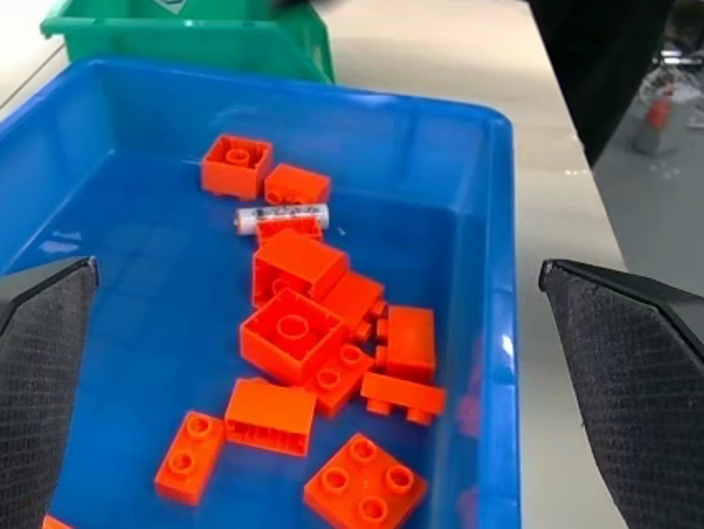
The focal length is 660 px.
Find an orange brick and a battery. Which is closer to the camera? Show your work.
Orange brick: pixel (366, 493), depth ~ 20.7 cm
Battery: pixel (248, 219), depth ~ 31.4 cm
Compare the depths: 20.7 < 31.4
Answer: orange brick
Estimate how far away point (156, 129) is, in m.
0.371
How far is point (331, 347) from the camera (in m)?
0.251
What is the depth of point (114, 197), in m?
0.351
